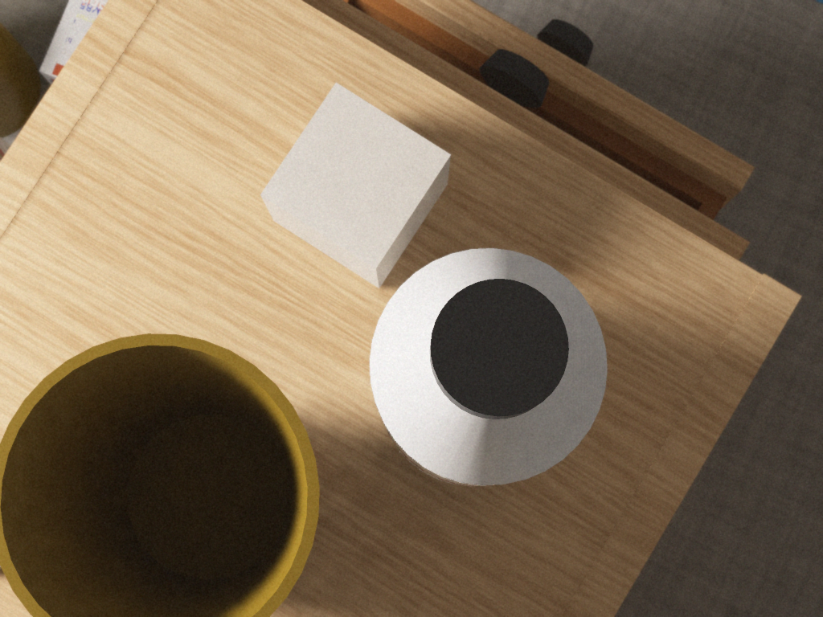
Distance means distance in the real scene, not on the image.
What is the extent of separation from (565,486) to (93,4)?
1.595ft

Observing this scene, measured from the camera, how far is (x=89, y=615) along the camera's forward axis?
0.361 meters

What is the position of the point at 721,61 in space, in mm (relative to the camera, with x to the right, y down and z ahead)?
(192, -153, 868)

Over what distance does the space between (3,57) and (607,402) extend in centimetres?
47.9

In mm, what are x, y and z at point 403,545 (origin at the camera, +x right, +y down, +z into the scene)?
(-2, 75, 444)

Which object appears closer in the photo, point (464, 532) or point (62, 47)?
point (464, 532)

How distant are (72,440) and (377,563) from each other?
10.9cm

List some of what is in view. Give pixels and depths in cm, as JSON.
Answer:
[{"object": "cup", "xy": [156, 485], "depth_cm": 44.3}]

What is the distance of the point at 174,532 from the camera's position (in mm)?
441

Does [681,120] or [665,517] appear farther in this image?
[681,120]

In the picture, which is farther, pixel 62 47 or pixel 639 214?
pixel 62 47

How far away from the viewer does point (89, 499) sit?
1.342 feet

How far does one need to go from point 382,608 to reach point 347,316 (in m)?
0.093

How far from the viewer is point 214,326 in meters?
0.453

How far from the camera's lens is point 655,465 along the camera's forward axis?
0.447 m

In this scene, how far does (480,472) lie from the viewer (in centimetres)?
34.0

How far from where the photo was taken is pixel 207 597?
40.9cm

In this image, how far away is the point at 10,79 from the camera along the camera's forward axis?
80.8 centimetres
